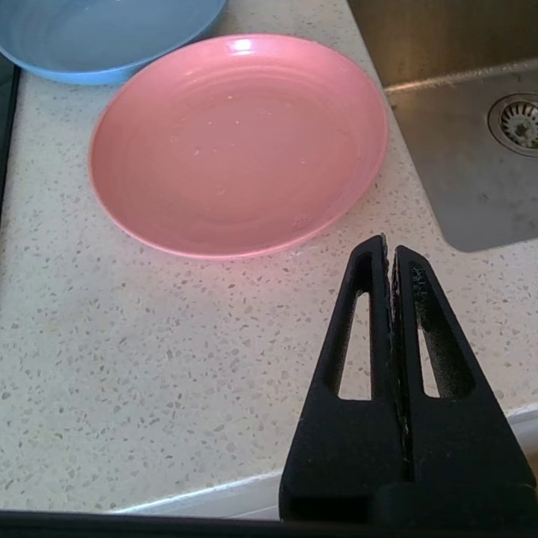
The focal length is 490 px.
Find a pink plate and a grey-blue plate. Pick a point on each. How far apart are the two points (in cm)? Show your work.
Pink plate: pixel (241, 133), depth ≈ 37.5 cm
Grey-blue plate: pixel (82, 42), depth ≈ 44.0 cm
Offset in the image plane ≈ 19.0 cm
Depth offset = 44.0 - 37.5 = 6.5 cm
Distance = sqrt(offset in the image plane^2 + depth offset^2) = sqrt(19.0^2 + 6.5^2) = 20.1 cm
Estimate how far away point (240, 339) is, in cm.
29.0
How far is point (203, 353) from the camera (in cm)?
28.7
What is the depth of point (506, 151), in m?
0.61
